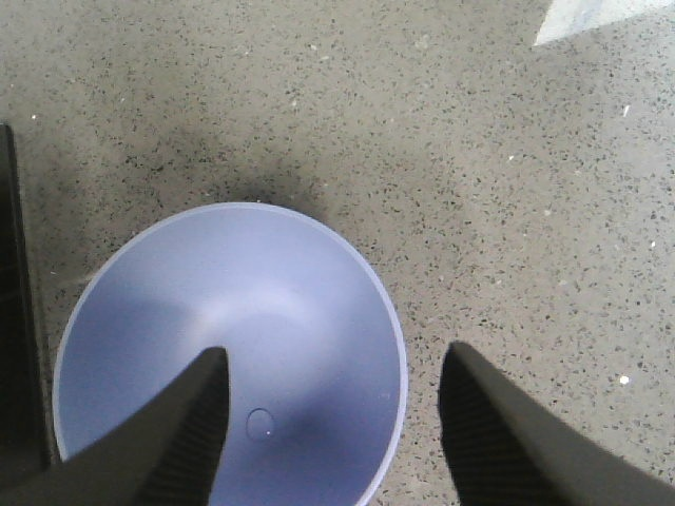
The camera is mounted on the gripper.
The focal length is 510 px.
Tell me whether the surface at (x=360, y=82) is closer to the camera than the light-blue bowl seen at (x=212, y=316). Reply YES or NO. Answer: NO.
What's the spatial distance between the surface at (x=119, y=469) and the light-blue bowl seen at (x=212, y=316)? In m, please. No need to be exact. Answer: 0.22
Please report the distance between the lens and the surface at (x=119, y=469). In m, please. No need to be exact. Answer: 0.07
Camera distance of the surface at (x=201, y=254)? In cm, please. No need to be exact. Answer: 26
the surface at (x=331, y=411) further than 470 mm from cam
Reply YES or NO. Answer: NO.
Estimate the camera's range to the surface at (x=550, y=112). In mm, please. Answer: 316
